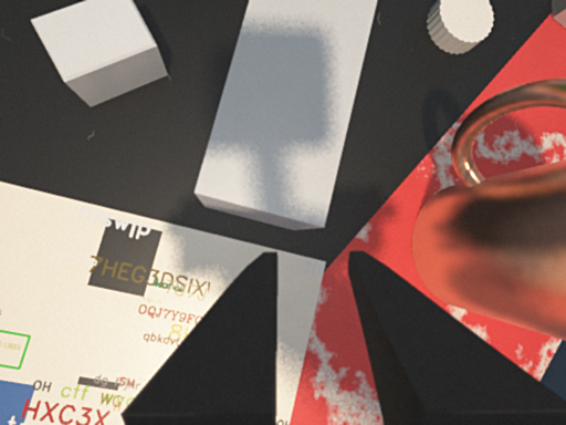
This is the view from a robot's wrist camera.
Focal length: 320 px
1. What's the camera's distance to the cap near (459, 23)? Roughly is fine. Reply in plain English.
The camera is 194 millimeters from the cap near (459, 23).
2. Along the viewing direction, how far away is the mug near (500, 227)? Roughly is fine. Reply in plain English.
About 131 millimeters from the camera.
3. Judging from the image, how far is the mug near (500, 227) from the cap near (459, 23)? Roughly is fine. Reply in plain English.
Straight line: 138 millimeters.
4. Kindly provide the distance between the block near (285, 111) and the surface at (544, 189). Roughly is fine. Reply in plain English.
My estimate is 103 millimeters.
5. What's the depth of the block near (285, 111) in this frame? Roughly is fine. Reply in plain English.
124 millimeters.
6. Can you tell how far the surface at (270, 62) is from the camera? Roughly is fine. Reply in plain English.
Close to 125 millimeters.
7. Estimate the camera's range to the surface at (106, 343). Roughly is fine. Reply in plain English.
Roughly 159 millimeters from the viewpoint.
